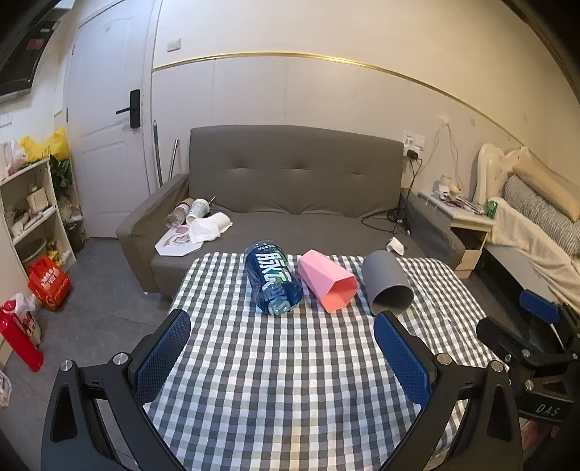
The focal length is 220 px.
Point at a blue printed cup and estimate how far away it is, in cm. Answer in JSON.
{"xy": [273, 280], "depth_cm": 29.0}
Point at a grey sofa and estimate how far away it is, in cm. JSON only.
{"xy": [290, 203], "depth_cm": 113.4}
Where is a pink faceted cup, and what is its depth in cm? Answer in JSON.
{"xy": [327, 283], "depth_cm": 30.8}
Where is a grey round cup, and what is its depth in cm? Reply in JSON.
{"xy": [386, 282], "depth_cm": 29.1}
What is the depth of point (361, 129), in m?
1.064
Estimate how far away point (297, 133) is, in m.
1.008
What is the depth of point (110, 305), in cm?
88.3
